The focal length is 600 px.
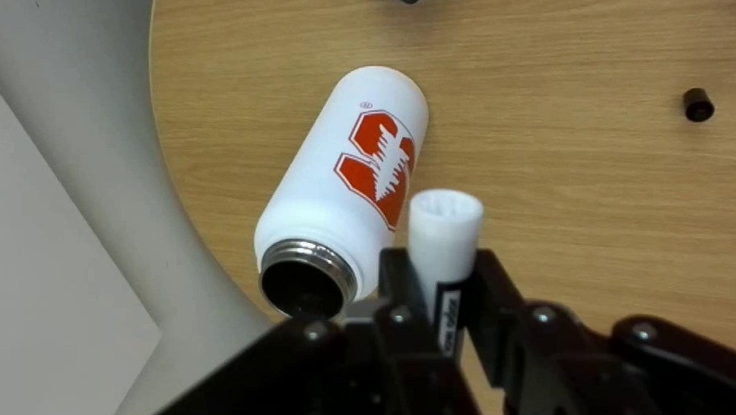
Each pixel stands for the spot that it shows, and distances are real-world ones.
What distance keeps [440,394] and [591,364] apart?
0.094 feet

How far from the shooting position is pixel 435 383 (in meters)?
0.097

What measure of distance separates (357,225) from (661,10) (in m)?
0.270

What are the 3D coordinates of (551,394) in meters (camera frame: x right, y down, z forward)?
(0.032, 0.032, 0.105)

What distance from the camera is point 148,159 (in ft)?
2.058

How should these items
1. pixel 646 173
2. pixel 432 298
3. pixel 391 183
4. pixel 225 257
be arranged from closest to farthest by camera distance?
pixel 432 298
pixel 391 183
pixel 646 173
pixel 225 257

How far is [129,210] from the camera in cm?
59.5

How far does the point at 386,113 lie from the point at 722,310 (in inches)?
14.99

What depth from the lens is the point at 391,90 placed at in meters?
0.484

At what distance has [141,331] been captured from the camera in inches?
22.28

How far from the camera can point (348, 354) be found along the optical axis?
121mm

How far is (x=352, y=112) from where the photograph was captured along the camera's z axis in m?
0.445

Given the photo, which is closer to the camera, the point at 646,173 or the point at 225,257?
the point at 646,173

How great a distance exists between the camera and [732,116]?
1.559 ft

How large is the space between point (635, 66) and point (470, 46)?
0.400 feet

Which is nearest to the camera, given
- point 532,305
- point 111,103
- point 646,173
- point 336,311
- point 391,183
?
point 532,305

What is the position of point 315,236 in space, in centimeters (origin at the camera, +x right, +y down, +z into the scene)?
(-3.2, 1.7, 35.5)

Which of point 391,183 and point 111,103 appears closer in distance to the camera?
point 391,183

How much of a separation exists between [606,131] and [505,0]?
13.8 centimetres

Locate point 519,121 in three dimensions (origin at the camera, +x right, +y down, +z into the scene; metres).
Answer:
(0.125, -0.072, 0.512)

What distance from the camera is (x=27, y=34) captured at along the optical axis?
0.510 metres

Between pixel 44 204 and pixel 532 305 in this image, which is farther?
pixel 44 204

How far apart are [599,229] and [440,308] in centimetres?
44.4
